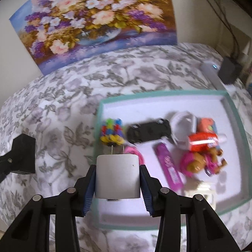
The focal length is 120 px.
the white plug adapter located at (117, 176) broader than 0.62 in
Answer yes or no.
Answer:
yes
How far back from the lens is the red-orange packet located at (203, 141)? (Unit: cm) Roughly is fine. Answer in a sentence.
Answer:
The distance from the camera to the red-orange packet located at (203, 141) is 14 cm.
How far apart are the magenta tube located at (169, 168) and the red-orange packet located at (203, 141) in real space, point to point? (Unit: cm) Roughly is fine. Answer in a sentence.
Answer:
The magenta tube located at (169, 168) and the red-orange packet located at (203, 141) are 7 cm apart.
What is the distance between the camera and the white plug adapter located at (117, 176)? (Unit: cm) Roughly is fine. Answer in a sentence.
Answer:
Along the camera's viewing axis, the white plug adapter located at (117, 176) is 10 cm out.
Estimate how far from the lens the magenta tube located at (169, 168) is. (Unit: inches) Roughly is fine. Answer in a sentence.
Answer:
The magenta tube located at (169, 168) lies at roughly 7 in from the camera.
